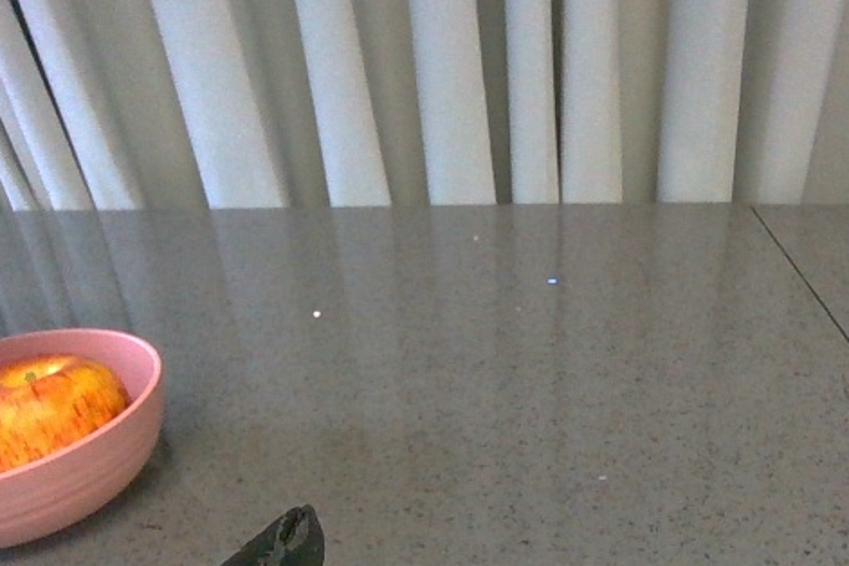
Query: How much reach is still needed along the approach axis to get level with the bowl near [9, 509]?
A. 12 centimeters B. 18 centimeters
Result: A. 12 centimeters
Query: How far off are the gripper fingertips from the apple?
A. 16 centimeters B. 28 centimeters C. 49 centimeters
Result: B. 28 centimeters
Query: The bowl — left of the gripper or not?
A. No B. Yes
Result: B. Yes
